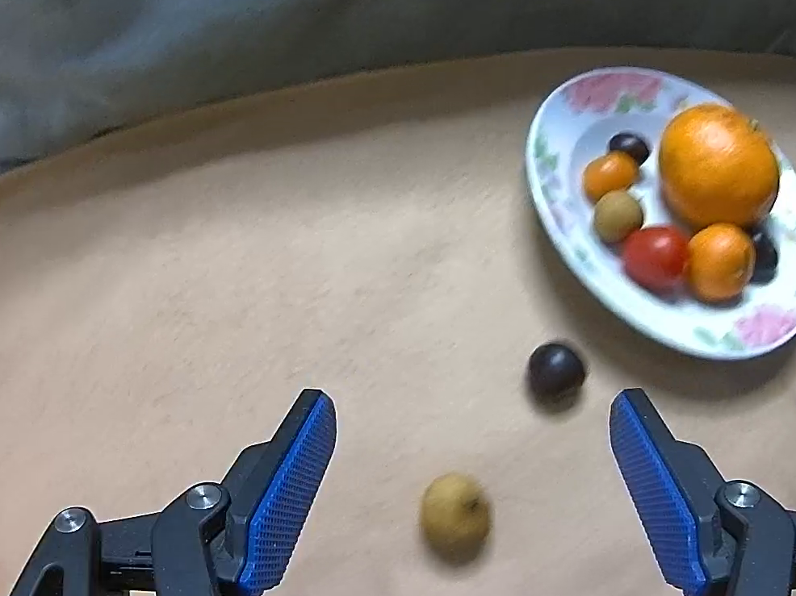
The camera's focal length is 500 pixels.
Pulling the dark fruit seen at (x=554, y=372) toward the side edge of the photo it's closest to: right or left? right
With scissors working up from the picture's bottom, which of the dark fruit seen at (x=554, y=372) or the tan fruit seen at (x=454, y=518) do they reach first? the tan fruit
